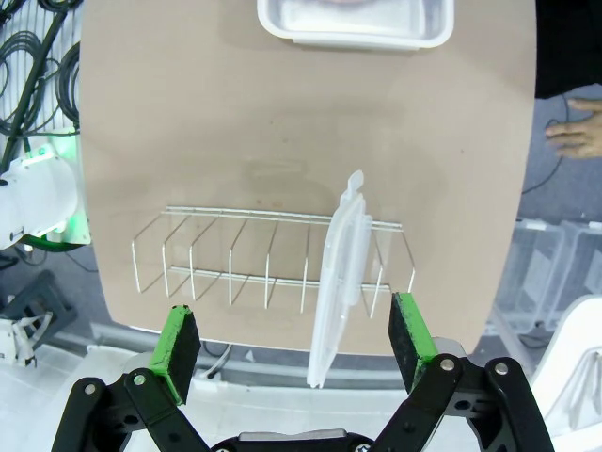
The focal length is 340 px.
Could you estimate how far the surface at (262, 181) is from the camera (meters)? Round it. 0.41 meters
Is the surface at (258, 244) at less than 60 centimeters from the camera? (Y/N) Y
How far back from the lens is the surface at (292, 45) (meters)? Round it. 0.35 meters
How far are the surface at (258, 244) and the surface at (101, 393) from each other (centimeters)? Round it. 35 centimeters
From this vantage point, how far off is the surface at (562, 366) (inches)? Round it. 19 inches
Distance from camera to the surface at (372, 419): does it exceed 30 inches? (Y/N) Y
